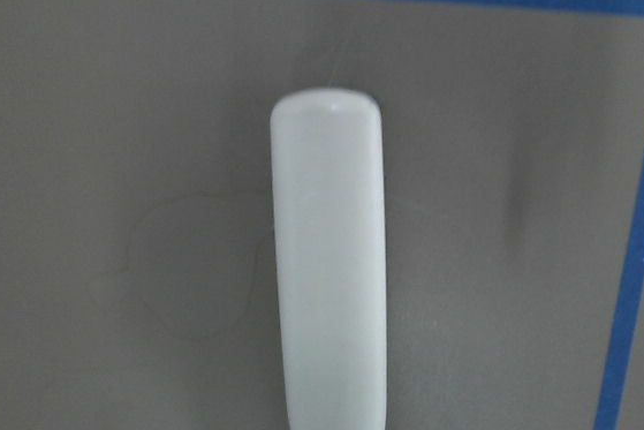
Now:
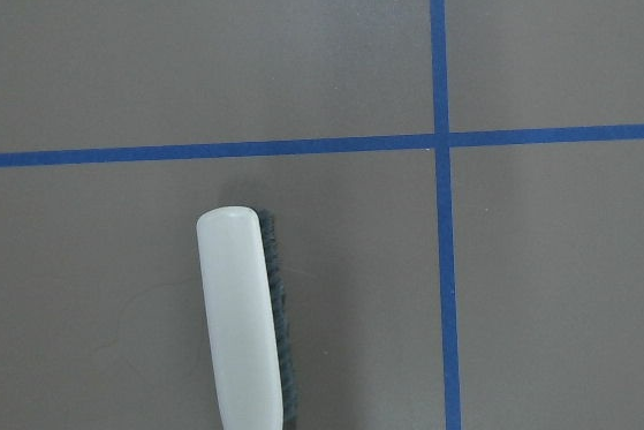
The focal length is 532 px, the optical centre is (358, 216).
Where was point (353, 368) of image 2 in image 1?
[471, 347]
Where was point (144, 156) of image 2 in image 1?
out of view
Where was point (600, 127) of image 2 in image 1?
out of view
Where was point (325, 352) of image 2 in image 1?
[434, 320]
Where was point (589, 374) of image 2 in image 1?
out of view
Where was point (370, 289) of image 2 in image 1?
[517, 239]
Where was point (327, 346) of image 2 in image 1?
[438, 312]
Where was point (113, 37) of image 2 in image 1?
out of view
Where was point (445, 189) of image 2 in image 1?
out of view
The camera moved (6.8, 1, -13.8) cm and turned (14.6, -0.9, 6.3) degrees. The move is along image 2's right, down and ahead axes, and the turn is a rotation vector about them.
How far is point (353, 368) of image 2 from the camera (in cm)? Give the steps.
Same point in image 1: (471, 347)
Lens distortion: small
With the camera's turn undone = (471, 347) rotated by (-14.6, 0.9, -6.3) degrees = (515, 489)
Disparity in x = 515 - 353 = 162 px
Pixels from centre = 515 - 358 = 157 px
Depth = (focal length * move right - pixels from centre * move ahead) / disparity = (532 * 6.8 - 157 * (-13.8)) / 162 = (3617.6 - (-2166.6)) / 162 = 5784.2 / 162 = 35.7 cm
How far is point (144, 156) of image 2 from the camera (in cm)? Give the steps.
Same point in image 1: out of view, so can't triangulate
Depth ~ 37.1 cm
